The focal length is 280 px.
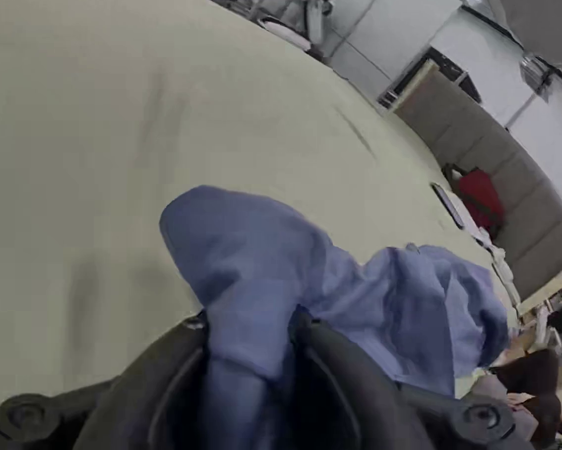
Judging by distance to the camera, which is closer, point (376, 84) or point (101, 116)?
point (101, 116)

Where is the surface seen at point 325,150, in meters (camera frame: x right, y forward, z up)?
(0.065, 0.396, 0.106)

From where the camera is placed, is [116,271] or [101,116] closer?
[116,271]

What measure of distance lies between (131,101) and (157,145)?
58 millimetres

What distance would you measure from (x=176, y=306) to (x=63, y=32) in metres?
0.314

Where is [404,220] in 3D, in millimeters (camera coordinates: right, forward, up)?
(199, 431, 3)

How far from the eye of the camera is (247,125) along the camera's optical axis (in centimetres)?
30.1

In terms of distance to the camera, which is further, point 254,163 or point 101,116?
point 254,163

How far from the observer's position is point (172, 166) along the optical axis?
7.56 inches

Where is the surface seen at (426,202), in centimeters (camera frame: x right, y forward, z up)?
(34.3, 61.1, 4.4)

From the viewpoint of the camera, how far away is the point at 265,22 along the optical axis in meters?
2.132

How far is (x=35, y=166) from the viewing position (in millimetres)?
119

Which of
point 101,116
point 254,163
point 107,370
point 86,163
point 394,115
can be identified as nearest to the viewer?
point 107,370

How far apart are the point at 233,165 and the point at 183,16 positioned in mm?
461

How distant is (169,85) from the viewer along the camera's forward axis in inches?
9.99

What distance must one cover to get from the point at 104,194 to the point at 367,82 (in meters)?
3.295

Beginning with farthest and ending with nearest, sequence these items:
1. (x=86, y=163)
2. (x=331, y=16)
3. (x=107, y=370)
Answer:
(x=331, y=16)
(x=86, y=163)
(x=107, y=370)

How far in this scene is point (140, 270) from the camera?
0.134m

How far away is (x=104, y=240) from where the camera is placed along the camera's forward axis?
0.425ft

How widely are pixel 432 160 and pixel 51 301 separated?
128.8cm

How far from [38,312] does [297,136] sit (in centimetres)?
34.5

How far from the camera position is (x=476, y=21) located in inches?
191.32

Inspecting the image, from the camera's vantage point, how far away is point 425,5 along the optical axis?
84.67 inches
